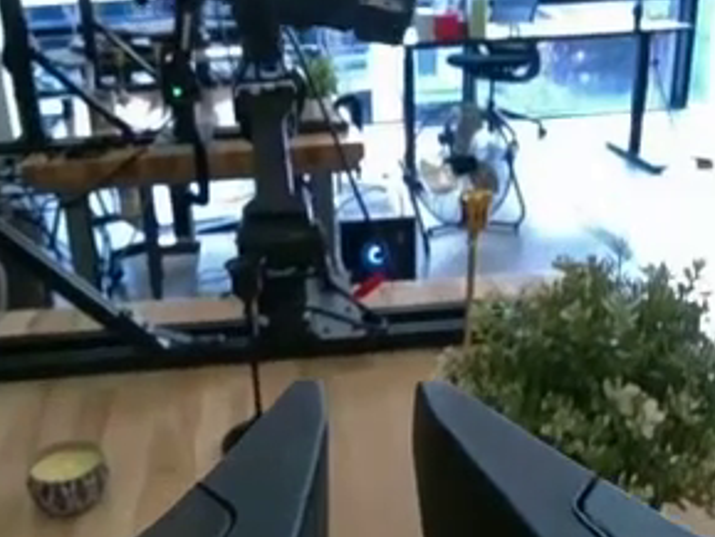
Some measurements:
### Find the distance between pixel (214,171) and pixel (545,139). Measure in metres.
3.428 m

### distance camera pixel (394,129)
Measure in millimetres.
4167 mm

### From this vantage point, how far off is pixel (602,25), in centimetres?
455.4 cm

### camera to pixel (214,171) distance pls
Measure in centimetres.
181.4 cm

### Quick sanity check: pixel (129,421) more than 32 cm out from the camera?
yep

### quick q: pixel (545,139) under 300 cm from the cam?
nope

